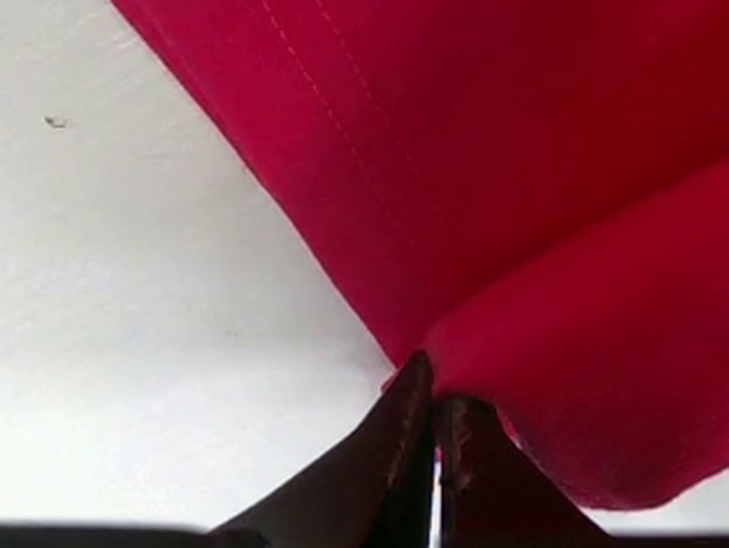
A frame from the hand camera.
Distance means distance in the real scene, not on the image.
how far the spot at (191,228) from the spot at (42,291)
2.8 centimetres

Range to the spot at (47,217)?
14.6 centimetres

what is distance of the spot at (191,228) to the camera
14.7 centimetres

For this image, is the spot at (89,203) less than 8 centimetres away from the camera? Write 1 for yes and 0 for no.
0

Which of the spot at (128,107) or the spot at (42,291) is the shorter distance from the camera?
The spot at (128,107)

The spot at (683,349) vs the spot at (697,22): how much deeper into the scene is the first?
2.6 centimetres

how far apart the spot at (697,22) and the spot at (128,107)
8.1 centimetres

